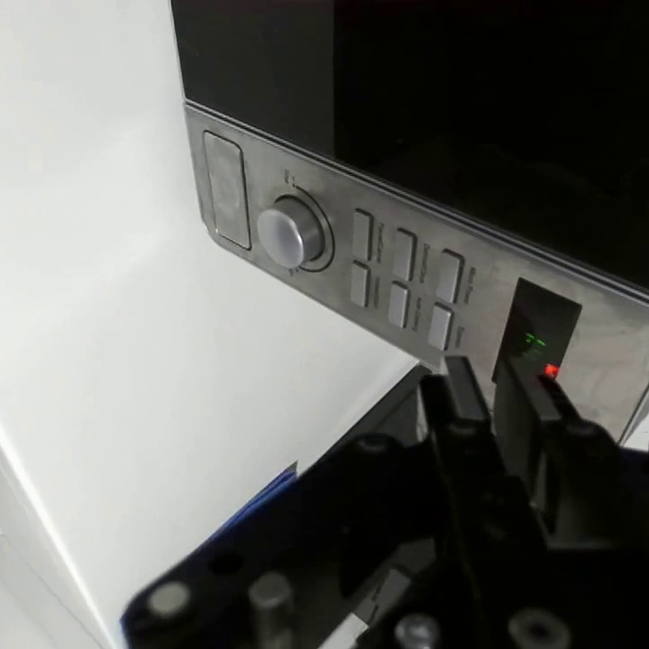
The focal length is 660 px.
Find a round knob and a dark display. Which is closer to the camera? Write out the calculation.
Round knob: at (292, 233), depth ~ 27.5 cm
Dark display: at (541, 320), depth ~ 22.7 cm
Depths: 22.7 < 27.5
Answer: dark display
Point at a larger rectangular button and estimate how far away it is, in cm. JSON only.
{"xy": [224, 191], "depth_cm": 30.9}
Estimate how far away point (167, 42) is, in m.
0.285
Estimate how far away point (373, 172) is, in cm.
24.2
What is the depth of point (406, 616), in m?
0.088
